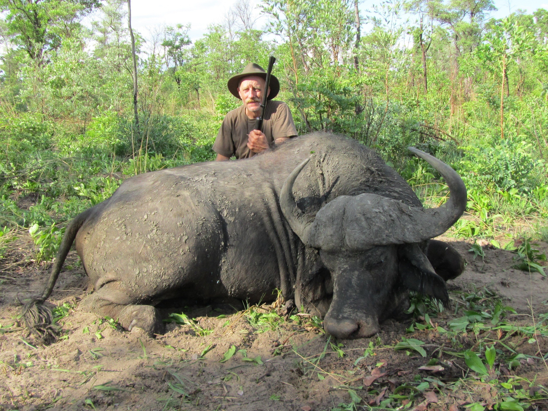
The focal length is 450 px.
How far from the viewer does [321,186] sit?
375 centimetres

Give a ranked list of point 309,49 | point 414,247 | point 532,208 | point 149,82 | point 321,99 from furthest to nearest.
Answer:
point 149,82
point 309,49
point 321,99
point 532,208
point 414,247

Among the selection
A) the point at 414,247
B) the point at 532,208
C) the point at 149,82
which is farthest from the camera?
the point at 149,82

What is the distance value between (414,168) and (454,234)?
7.27 ft

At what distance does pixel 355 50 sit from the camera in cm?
803

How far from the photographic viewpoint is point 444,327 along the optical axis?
3043mm

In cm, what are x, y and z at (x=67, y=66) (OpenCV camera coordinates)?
(-583, -392, 1260)

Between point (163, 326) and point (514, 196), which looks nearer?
point (163, 326)

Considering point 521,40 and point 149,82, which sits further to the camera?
point 149,82

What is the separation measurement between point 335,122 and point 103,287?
15.6 ft

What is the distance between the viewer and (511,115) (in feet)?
25.2

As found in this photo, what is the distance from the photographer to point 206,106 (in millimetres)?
18573

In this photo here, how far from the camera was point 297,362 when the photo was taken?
2839 millimetres

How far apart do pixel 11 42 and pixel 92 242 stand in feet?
93.2

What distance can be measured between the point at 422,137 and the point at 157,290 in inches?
248

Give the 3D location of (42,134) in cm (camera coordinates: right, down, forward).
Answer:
(-418, -129, 803)

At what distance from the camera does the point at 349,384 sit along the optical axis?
101 inches

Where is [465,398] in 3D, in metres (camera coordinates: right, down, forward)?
(0.98, 0.98, 2.29)

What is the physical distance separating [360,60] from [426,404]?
693cm

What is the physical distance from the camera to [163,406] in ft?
7.89

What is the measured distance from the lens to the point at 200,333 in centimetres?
331

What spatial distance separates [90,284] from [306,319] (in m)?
1.84

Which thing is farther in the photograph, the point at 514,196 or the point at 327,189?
the point at 514,196
